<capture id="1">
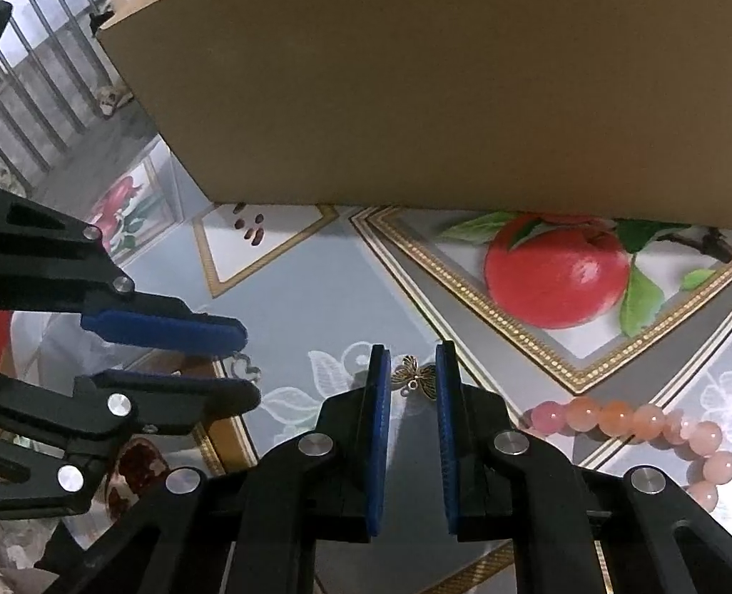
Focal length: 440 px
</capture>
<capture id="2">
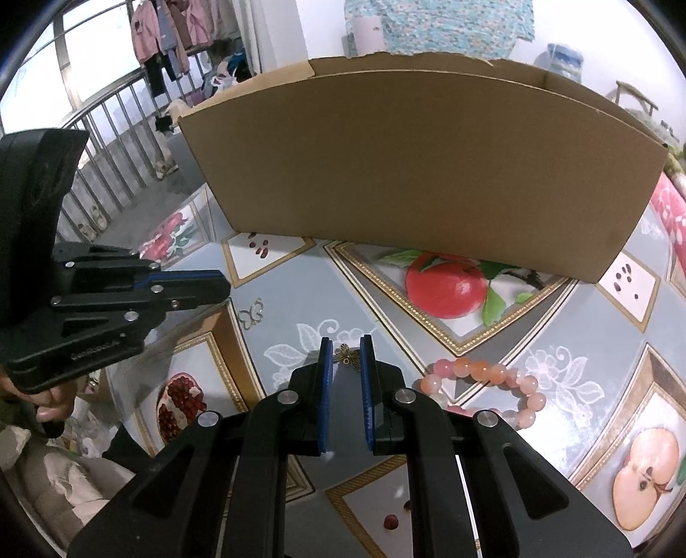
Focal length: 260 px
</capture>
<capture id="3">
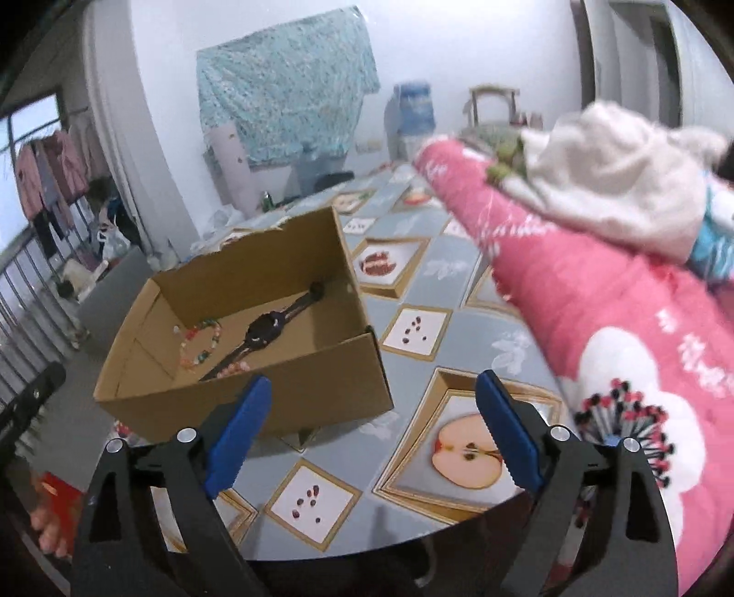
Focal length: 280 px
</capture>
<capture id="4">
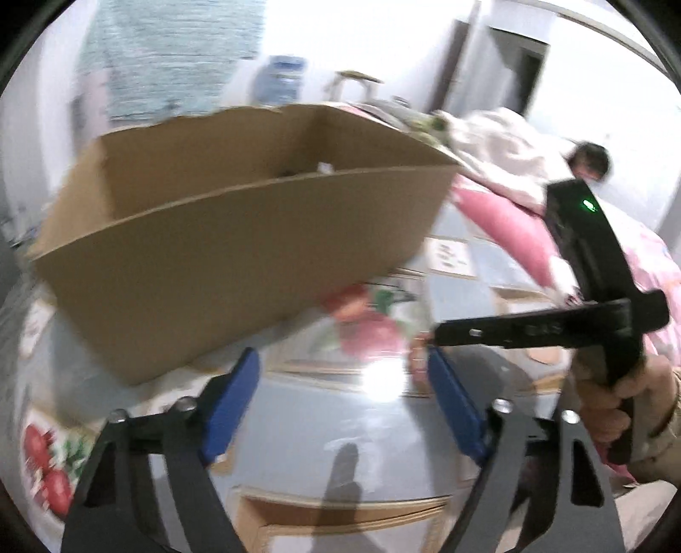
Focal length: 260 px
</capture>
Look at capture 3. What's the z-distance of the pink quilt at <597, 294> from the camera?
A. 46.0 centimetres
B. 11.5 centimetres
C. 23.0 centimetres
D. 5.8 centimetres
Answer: C
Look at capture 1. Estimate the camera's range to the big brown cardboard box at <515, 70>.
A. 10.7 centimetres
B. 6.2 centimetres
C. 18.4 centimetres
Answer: A
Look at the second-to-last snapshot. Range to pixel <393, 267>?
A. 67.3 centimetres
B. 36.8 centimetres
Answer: B
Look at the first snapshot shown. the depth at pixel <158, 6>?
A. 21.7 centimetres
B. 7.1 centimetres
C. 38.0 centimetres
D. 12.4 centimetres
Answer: D
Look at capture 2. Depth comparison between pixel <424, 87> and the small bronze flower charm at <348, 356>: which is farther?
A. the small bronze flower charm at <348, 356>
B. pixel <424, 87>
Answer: A
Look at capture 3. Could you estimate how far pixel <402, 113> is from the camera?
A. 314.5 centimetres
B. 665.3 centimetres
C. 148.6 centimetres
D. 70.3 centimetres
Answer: C
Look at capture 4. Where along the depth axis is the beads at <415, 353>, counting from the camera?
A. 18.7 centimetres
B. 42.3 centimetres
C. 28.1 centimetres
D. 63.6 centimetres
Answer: A
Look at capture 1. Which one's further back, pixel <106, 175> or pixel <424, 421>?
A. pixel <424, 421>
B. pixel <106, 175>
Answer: B
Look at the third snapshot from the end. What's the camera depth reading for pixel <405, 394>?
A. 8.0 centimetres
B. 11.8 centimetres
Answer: A
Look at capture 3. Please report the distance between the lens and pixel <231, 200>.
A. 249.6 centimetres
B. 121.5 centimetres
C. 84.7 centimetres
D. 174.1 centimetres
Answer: D
